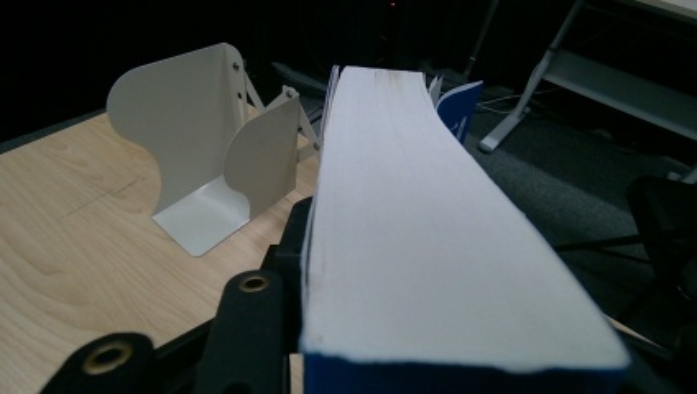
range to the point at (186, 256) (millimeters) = 389
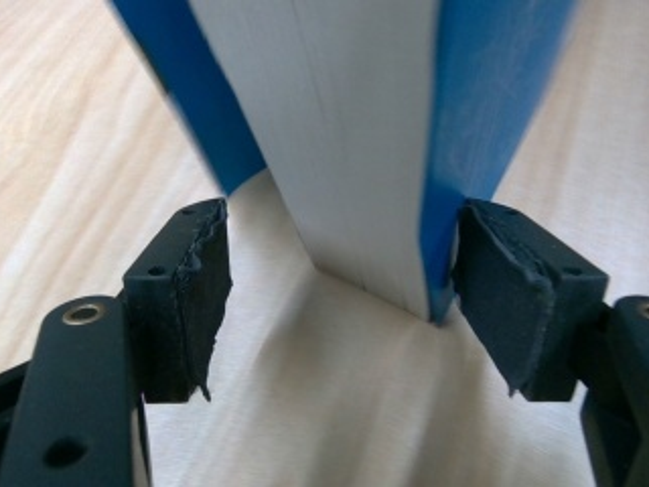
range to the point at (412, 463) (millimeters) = 99
